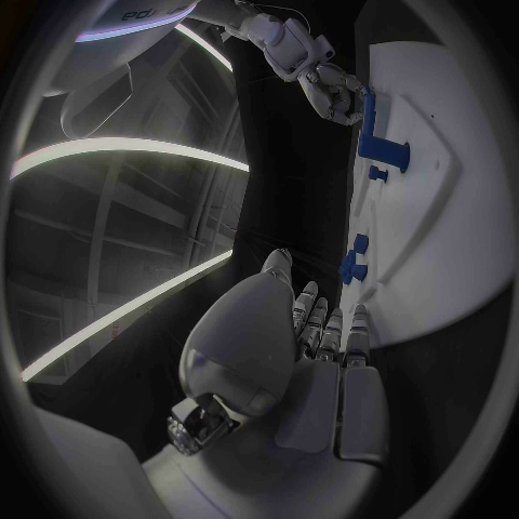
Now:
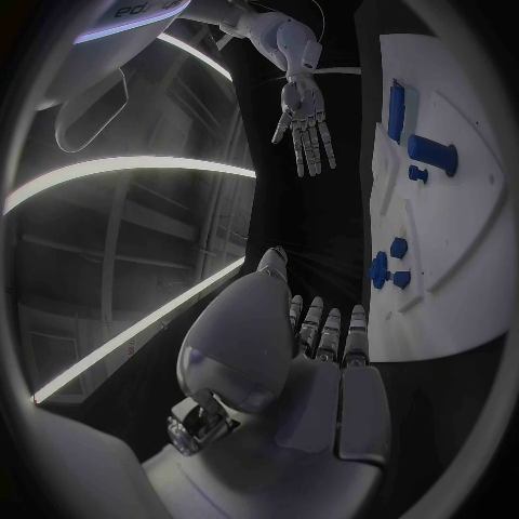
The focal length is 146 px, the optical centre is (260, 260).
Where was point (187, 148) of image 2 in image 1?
[183, 135]
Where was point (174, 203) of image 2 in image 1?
[166, 189]
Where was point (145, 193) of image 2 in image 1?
[138, 176]
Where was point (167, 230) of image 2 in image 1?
[157, 216]
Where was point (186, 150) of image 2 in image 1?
[182, 137]
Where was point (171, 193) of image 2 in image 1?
[164, 178]
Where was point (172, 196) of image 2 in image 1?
[164, 181]
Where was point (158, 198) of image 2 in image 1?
[150, 182]
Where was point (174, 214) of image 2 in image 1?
[165, 200]
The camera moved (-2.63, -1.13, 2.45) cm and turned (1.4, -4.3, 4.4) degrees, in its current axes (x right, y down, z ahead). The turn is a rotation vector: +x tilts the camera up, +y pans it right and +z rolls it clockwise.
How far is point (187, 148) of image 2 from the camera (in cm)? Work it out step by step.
Match in image 1: (183, 135)
Lens distortion: too large to triangulate
Depth by eye: about 205.8 cm
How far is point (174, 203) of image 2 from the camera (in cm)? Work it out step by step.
Match in image 1: (166, 189)
Lens distortion: too large to triangulate
Depth by eye: about 204.1 cm
